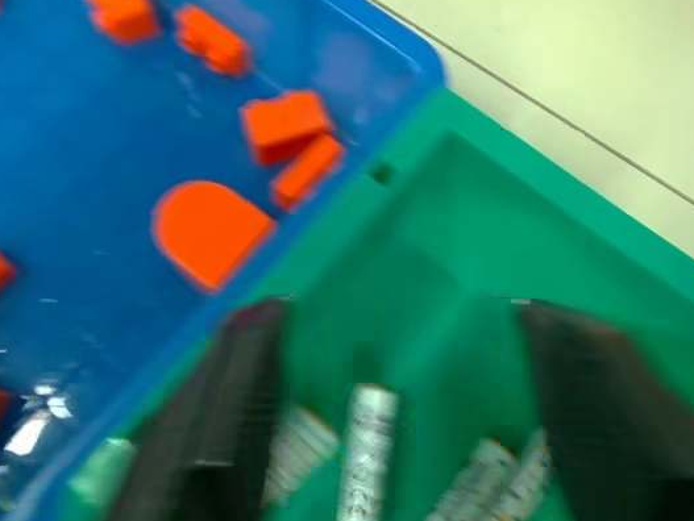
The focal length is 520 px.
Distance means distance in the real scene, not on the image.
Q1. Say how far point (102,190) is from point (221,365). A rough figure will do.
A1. 16 cm

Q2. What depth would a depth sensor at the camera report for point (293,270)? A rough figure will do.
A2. 13 cm

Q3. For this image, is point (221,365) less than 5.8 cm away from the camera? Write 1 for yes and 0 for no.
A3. 0

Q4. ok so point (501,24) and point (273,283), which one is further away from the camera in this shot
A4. point (501,24)

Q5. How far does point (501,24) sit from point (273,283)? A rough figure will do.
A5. 21 cm

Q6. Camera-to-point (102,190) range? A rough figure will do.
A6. 20 cm

